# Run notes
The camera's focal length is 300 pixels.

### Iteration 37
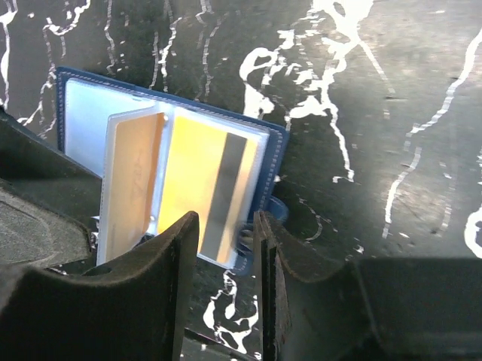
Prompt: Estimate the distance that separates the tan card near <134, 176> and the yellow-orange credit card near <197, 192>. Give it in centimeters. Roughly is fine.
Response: 4 cm

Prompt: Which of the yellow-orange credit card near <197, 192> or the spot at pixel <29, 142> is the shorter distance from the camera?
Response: The spot at pixel <29, 142>


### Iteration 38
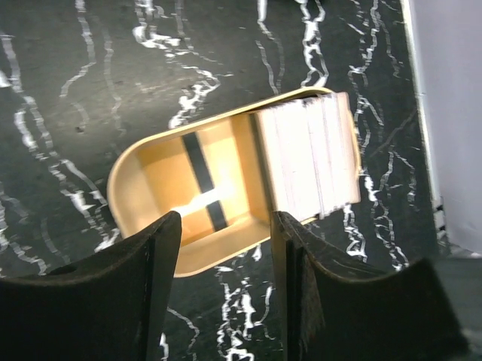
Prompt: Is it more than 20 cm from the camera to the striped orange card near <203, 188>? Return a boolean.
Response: True

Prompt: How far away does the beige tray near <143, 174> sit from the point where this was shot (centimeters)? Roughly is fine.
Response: 23 cm

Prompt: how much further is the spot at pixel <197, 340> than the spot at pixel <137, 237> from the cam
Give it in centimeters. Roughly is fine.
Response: 17 cm

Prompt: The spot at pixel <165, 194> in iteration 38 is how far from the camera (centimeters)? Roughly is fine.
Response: 23 cm

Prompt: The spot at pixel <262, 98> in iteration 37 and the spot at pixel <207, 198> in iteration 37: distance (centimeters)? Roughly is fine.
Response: 7 cm


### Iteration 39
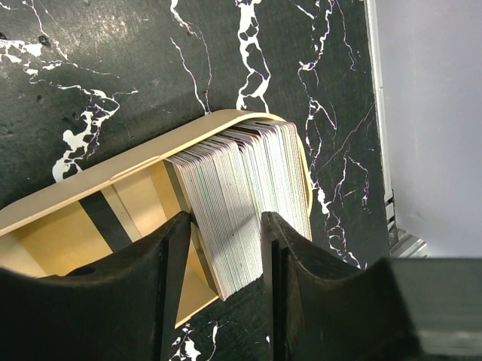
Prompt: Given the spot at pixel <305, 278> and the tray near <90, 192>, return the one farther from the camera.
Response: The tray near <90, 192>

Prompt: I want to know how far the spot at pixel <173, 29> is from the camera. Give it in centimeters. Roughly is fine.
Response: 17 cm

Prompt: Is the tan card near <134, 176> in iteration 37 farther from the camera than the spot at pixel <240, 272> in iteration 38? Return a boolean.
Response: False


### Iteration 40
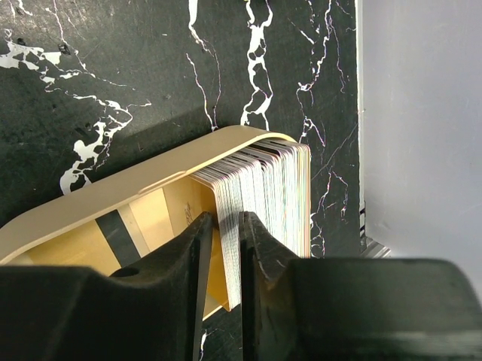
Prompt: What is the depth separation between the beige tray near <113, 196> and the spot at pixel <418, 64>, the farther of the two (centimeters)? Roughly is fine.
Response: 13 cm

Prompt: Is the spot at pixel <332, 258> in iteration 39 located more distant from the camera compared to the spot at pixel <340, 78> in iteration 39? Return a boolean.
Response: False

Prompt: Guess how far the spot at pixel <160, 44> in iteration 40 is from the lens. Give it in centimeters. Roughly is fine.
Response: 16 cm

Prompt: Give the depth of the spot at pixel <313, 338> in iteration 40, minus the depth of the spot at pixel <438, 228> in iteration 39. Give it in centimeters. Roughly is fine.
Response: -32 cm

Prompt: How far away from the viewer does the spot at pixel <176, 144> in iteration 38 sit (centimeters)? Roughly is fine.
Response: 23 cm

